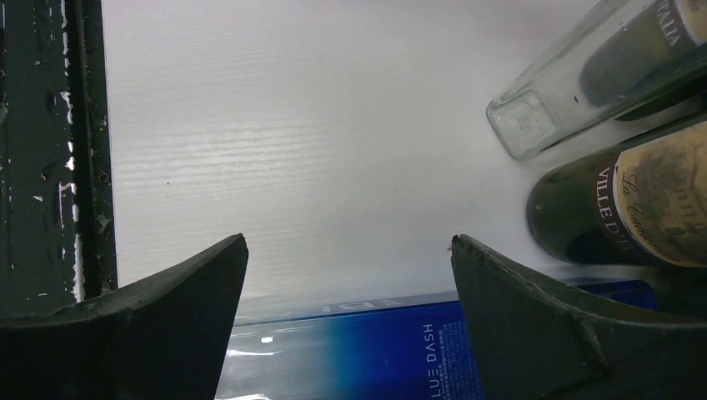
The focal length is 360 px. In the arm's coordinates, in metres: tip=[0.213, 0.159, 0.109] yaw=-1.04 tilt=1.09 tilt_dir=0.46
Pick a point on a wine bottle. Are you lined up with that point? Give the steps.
Wine bottle: at (617, 206)
Going straight down, the gripper lands at: (329, 254)
Error right in the image ~ 0.142 m
Error up in the image ~ 0.020 m
Image right, in the arm's axes = (cos(yaw), sin(yaw)) = (cos(-1.04), sin(-1.04)) = (0.506, -0.862)
Image up, in the arm's axes = (-sin(yaw), cos(yaw)) = (0.862, 0.506)
Move = error right * image right + error up * image up = 0.142 * (0.506, -0.862) + 0.020 * (0.862, 0.506) = (0.089, -0.112) m
New position = tip + move = (0.213, 0.159) + (0.089, -0.112) = (0.302, 0.047) m
Distance to move = sqrt(0.089**2 + (-0.112)**2) = 0.143 m
Lined up (within 0.02 m)? 0.143 >= 0.02, so no
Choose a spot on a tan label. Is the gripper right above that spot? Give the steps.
Tan label: at (661, 168)
Going straight down, the gripper lands at: (329, 254)
Error right in the image ~ 0.141 m
Error up in the image ~ 0.032 m
Image right, in the arm's axes = (cos(yaw), sin(yaw)) = (cos(-1.04), sin(-1.04)) = (0.506, -0.862)
Image up, in the arm's axes = (-sin(yaw), cos(yaw)) = (0.862, 0.506)
Move = error right * image right + error up * image up = 0.141 * (0.506, -0.862) + 0.032 * (0.862, 0.506) = (0.099, -0.105) m
New position = tip + move = (0.213, 0.159) + (0.099, -0.105) = (0.312, 0.054) m
Distance to move = sqrt(0.099**2 + (-0.105)**2) = 0.144 m
Lined up (within 0.02 m)? 0.144 >= 0.02, so no
